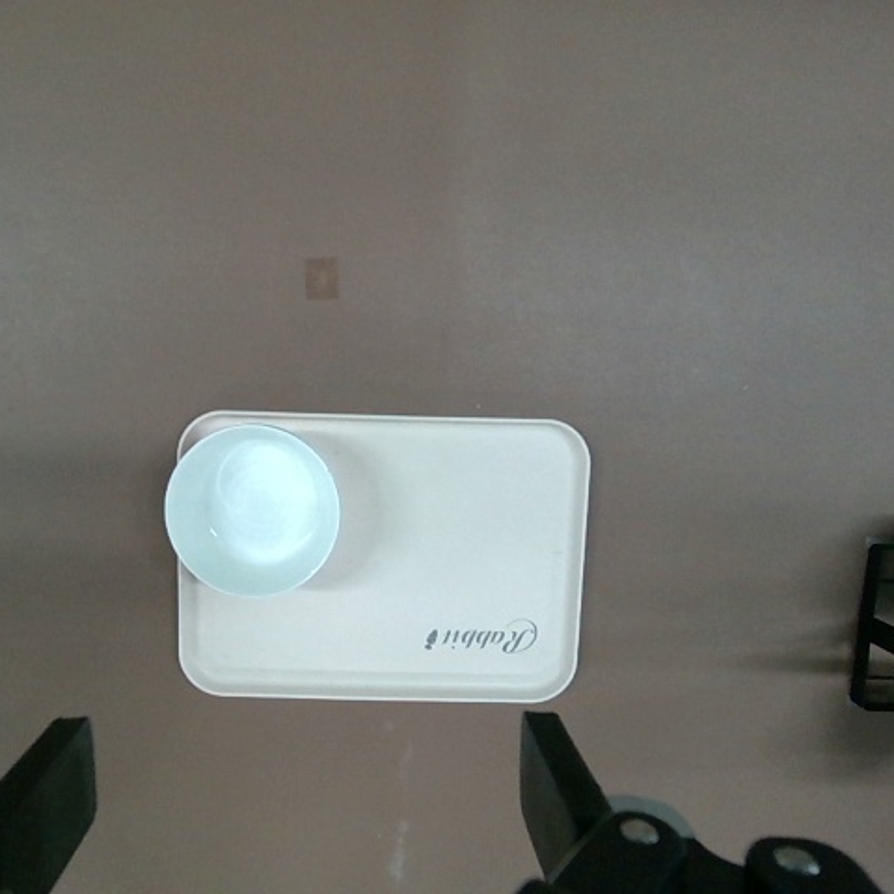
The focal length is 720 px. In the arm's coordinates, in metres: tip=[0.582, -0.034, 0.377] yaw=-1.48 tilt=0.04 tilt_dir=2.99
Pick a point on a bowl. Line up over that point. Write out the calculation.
Bowl: pixel (252, 511)
Going straight down, the gripper lands at: (348, 471)
Error right in the picture ≈ -0.070 m
Error up in the picture ≈ -0.025 m
Picture right, in the arm's axes = (cos(yaw), sin(yaw)) = (cos(-1.48), sin(-1.48)) = (0.091, -0.996)
Picture up, in the arm's axes = (-sin(yaw), cos(yaw)) = (0.996, 0.091)
Move = error right · picture right + error up · picture up = -0.070 · (0.091, -0.996) + (-0.025) · (0.996, 0.091) = (-0.031, 0.067) m
Goal = tip + move = (0.582, -0.034) + (-0.031, 0.067) = (0.551, 0.033) m
Distance to move = √((-0.031)² + 0.067²) = 0.074 m
Lined up before the move (within 0.02 m)? 0.074 ≥ 0.02, so no
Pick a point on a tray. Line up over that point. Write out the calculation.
Tray: pixel (444, 596)
Going straight down, the gripper lands at: (348, 471)
Error right in the picture ≈ 0.072 m
Error up in the picture ≈ -0.098 m
Picture right, in the arm's axes = (cos(yaw), sin(yaw)) = (cos(-1.48), sin(-1.48)) = (0.091, -0.996)
Picture up, in the arm's axes = (-sin(yaw), cos(yaw)) = (0.996, 0.091)
Move = error right · picture right + error up · picture up = 0.072 · (0.091, -0.996) + (-0.098) · (0.996, 0.091) = (-0.091, -0.081) m
Goal = tip + move = (0.582, -0.034) + (-0.091, -0.081) = (0.491, -0.115) m
Distance to move = √((-0.091)² + (-0.081)²) = 0.122 m
Lined up before the move (within 0.02 m)? 0.122 ≥ 0.02, so no
